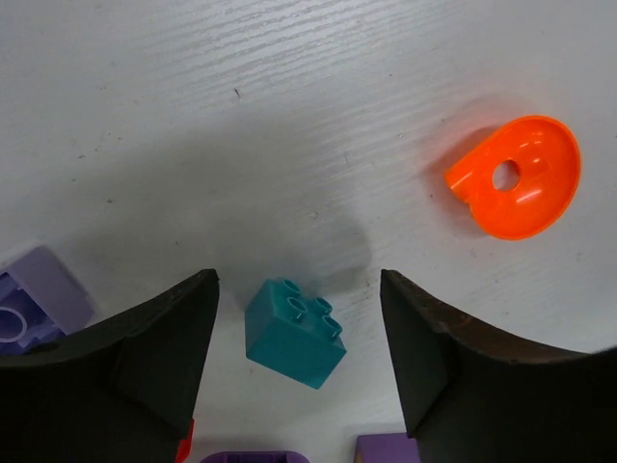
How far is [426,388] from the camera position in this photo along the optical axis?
90 millimetres

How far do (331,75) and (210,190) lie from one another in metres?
0.061

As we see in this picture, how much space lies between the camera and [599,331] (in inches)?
7.77

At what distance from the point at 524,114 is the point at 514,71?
1.8cm

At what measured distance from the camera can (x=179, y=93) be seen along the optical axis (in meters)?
0.129

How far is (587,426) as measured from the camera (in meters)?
0.043

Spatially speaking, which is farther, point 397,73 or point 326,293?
point 326,293

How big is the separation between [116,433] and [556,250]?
18.8 cm

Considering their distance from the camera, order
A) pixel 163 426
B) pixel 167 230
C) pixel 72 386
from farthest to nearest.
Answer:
pixel 167 230 > pixel 163 426 > pixel 72 386

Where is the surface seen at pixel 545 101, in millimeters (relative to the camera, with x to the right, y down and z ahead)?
(95, -55, 152)

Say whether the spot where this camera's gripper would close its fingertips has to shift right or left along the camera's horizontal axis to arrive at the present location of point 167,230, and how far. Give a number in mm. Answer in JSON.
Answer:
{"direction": "left", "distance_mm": 49}

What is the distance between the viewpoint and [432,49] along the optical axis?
0.452 feet

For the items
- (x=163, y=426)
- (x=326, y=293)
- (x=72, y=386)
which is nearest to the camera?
(x=72, y=386)

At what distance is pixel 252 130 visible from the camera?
13.6 centimetres

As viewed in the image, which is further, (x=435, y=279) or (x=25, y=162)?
(x=435, y=279)

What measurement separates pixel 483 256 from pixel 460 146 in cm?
5.2

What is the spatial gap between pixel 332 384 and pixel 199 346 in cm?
7.9

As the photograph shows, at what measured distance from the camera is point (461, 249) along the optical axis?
0.549ft

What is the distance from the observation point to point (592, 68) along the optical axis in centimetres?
15.1

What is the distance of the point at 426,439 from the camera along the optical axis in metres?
0.092

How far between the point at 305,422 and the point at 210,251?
0.099m

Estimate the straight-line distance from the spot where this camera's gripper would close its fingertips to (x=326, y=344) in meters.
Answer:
0.029

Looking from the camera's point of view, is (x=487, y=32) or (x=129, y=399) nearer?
(x=129, y=399)

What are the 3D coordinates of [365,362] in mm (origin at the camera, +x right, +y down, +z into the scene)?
(26, 59, 178)

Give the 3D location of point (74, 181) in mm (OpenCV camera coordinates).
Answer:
(-83, -19, 132)

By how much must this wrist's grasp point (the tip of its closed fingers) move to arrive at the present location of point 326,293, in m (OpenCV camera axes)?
(0.012, 0.008, 0.013)

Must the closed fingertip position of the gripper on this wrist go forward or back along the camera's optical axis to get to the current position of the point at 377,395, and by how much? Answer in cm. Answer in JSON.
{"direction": "forward", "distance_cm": 3.7}
